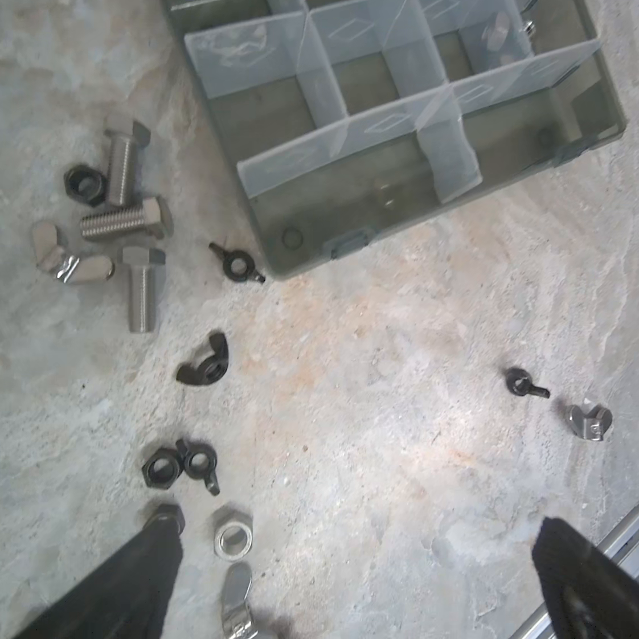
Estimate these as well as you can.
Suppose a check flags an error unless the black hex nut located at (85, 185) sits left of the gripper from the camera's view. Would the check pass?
yes
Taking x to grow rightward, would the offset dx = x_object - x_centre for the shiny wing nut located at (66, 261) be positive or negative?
negative
